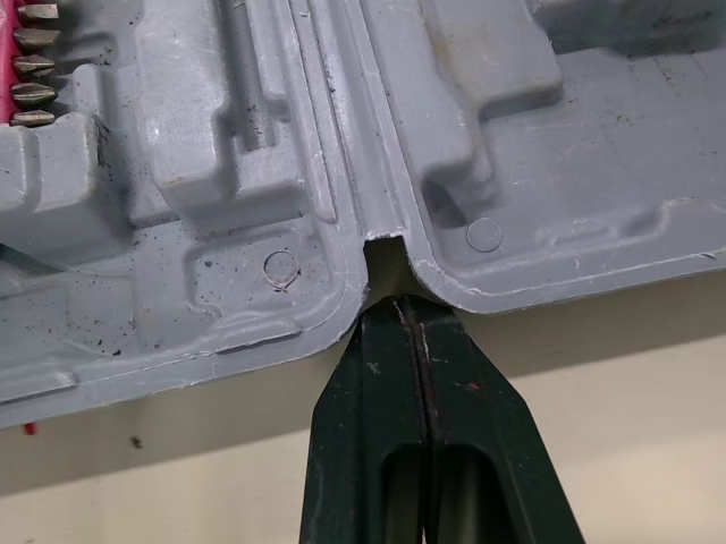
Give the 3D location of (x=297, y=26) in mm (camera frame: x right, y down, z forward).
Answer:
(-14, -52, 95)

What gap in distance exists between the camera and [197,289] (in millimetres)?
101

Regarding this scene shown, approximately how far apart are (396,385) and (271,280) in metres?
0.046

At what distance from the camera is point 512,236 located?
0.326 ft

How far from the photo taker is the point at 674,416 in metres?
0.093

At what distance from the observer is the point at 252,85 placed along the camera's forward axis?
0.335ft

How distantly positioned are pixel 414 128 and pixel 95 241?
0.244ft

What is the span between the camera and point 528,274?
0.082 meters

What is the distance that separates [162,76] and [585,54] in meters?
0.101

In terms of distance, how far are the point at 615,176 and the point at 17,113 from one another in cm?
13.7

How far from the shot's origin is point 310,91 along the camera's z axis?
0.091 m

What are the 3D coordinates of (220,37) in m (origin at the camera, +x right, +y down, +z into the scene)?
(-0.032, -0.051, 0.098)

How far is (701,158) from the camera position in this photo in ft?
0.341

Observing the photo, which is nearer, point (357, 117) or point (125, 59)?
point (357, 117)

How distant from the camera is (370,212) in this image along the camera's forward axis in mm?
84

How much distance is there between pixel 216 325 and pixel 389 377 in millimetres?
38

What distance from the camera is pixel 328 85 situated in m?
0.091

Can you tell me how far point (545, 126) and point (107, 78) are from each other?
0.107m

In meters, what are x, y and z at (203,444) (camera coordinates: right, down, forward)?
(-0.035, 0.038, 0.096)
